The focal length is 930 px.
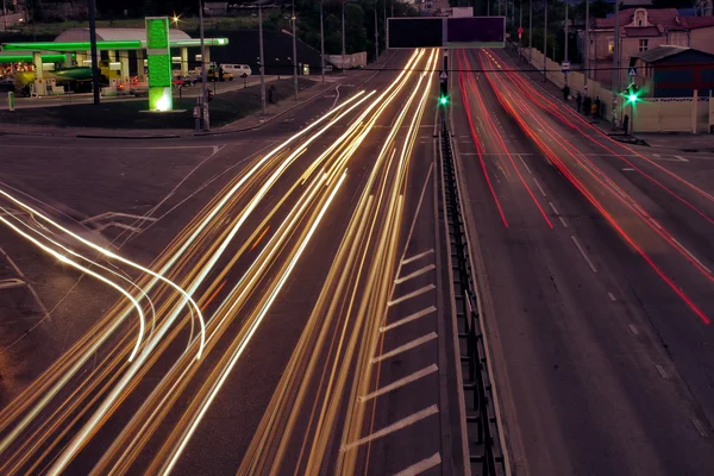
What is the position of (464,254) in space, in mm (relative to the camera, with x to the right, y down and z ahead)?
(2720, 406, 23594)

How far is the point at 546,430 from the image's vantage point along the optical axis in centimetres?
1472

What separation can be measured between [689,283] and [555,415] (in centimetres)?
918

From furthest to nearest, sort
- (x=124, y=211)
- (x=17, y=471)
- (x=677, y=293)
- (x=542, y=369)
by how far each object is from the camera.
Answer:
(x=124, y=211) > (x=677, y=293) > (x=542, y=369) > (x=17, y=471)

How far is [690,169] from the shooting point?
3975cm

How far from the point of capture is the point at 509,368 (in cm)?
1736

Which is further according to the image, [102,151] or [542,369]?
[102,151]

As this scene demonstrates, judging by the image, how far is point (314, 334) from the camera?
19.2 m

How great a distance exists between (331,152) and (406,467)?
32.7 metres

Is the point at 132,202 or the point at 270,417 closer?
the point at 270,417

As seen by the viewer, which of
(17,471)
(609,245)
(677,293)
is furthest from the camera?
(609,245)

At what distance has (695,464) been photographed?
13.5 m

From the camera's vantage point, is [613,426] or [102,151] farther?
[102,151]

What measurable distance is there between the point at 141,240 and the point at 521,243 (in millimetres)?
11207

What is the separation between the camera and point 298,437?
14.4 metres

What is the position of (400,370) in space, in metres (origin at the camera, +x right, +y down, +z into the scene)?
(0.79, 2.42, 17.05)

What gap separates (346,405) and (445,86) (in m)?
38.0

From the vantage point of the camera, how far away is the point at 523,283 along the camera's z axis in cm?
2300

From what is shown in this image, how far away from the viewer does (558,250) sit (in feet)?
85.8

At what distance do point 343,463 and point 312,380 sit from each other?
3.36 meters

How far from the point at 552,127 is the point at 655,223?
26300 mm

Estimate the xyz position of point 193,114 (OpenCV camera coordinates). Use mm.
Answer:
(-10347, -7788, 59062)

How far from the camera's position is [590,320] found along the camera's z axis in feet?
65.9
